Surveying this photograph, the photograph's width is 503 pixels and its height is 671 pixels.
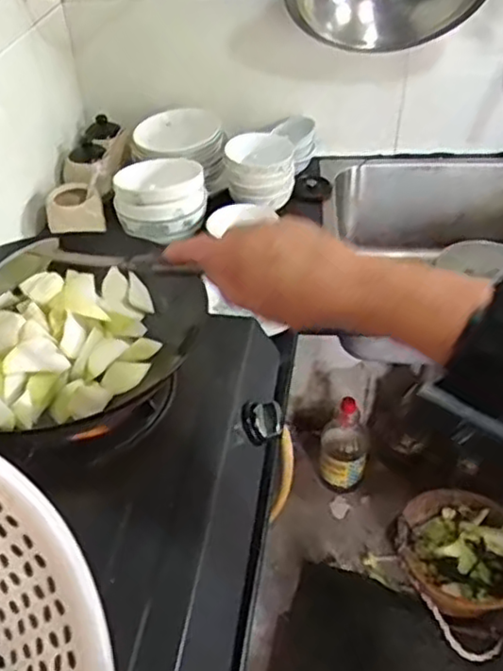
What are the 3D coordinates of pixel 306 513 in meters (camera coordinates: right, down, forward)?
(0.135, 0.451, 1.730)

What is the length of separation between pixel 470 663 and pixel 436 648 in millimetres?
66

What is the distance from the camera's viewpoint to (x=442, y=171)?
1.352 meters

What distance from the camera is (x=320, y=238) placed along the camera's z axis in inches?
17.20

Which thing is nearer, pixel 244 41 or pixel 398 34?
pixel 398 34

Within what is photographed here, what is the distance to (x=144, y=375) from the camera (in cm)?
71.0

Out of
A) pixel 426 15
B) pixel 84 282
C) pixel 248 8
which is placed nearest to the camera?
pixel 84 282

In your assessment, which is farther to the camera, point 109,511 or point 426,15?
point 426,15

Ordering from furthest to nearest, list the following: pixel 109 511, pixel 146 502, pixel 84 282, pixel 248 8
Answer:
1. pixel 248 8
2. pixel 84 282
3. pixel 146 502
4. pixel 109 511

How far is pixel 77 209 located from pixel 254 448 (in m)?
0.550

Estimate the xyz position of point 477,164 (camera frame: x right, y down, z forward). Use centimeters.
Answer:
(44.1, -33.7, 135.2)

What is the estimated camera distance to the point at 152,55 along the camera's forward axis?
1217 mm

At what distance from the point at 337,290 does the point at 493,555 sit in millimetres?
1333

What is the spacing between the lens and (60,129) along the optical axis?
1190 millimetres

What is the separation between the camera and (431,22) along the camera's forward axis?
1016 millimetres

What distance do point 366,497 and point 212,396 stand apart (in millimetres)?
835

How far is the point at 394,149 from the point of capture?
4.415 feet

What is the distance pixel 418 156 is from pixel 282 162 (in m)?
0.378

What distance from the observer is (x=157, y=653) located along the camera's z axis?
22.62 inches

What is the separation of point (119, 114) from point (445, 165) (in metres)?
0.648

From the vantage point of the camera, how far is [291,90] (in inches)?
48.46

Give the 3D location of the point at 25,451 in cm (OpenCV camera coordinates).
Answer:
(-22.5, 11.6, 65.7)

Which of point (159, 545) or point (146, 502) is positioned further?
point (146, 502)
